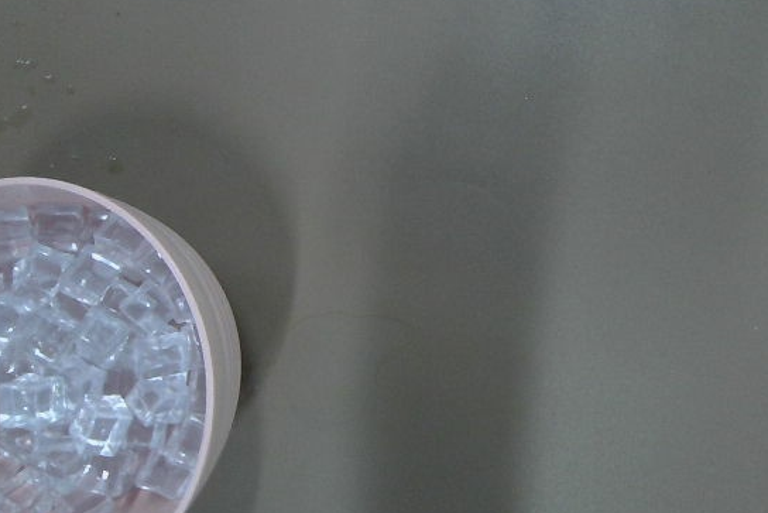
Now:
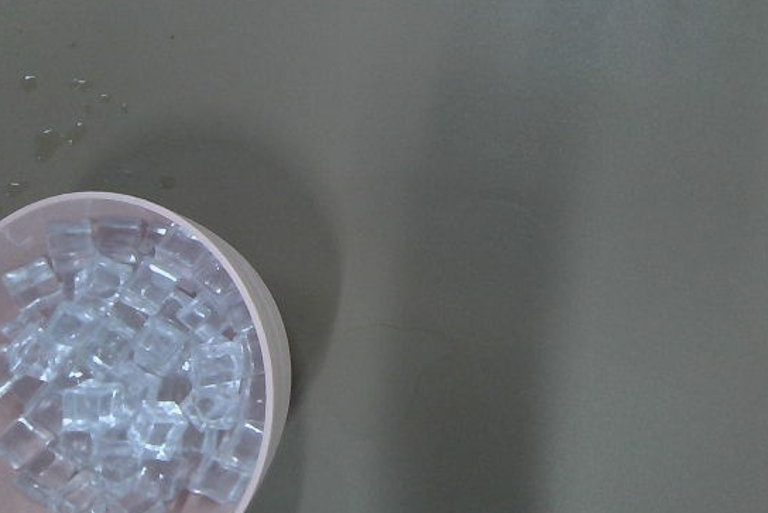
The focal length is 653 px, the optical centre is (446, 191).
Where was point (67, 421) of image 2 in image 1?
[3, 417]
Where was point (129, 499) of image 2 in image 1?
[74, 496]
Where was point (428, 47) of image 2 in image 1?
[385, 23]
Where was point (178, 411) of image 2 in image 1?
[123, 405]
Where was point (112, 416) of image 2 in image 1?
[52, 411]
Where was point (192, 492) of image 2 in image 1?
[140, 488]
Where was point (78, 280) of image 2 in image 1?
[17, 270]
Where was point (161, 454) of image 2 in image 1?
[105, 449]
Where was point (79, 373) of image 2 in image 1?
[17, 367]
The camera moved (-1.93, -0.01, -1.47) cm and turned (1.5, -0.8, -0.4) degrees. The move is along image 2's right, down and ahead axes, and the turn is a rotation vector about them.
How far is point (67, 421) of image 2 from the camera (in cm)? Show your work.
In image 1: (3, 417)
Lens distortion: small
Corrected for the turn = (3, 417) rotated by (-1.5, 0.8, 0.4) degrees = (11, 431)
Parallax in x = 11 - 67 = -56 px
Pixels from centre = 11 - 446 = -435 px
Depth = (focal length * move right - pixels from centre * move ahead) / parallax = (653 * (-1.93) - (-435) * (-1.47)) / (-56) = (-1260.29 - 639.45) / (-56) = -1899.74 / (-56) = 33.9 cm
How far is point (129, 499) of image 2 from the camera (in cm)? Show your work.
In image 1: (74, 496)
Lens distortion: small
Corrected for the turn = (74, 496) rotated by (-1.5, 0.8, 0.4) degrees = (79, 512)
Parallax in x = 79 - 129 = -50 px
Pixels from centre = 79 - 446 = -367 px
Depth = (focal length * move right - pixels from centre * move ahead) / parallax = (653 * (-1.93) - (-367) * (-1.47)) / (-50) = (-1260.29 - 539.49) / (-50) = -1799.78 / (-50) = 36.0 cm
